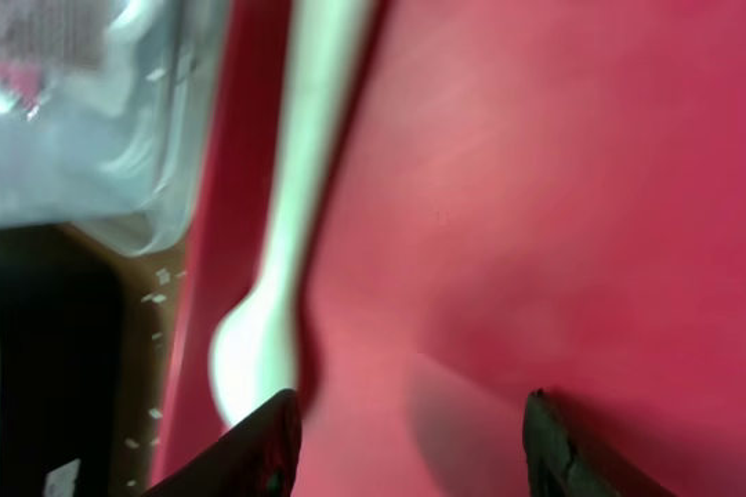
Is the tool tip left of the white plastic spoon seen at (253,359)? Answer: no
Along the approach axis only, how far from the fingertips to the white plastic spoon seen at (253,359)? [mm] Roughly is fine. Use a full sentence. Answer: Ignoring sideways offset, the white plastic spoon seen at (253,359) is ahead of the fingertips along the gripper's axis by 38 millimetres.
